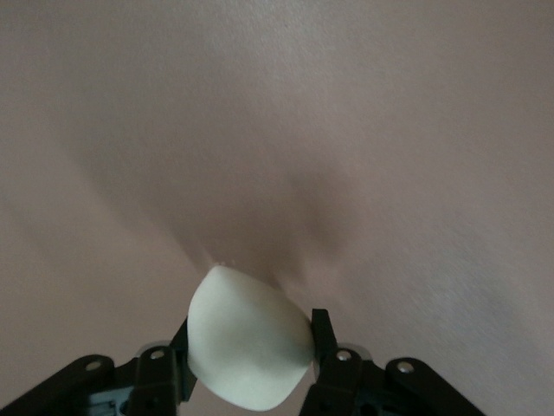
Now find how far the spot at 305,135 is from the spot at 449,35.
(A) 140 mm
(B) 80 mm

B

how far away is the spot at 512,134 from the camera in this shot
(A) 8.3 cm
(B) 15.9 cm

B

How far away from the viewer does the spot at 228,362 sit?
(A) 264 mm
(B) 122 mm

B

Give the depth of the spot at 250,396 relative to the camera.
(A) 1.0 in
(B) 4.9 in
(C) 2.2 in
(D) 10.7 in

B

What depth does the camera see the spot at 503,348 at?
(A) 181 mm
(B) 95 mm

A

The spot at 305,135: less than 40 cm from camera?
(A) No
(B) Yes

B

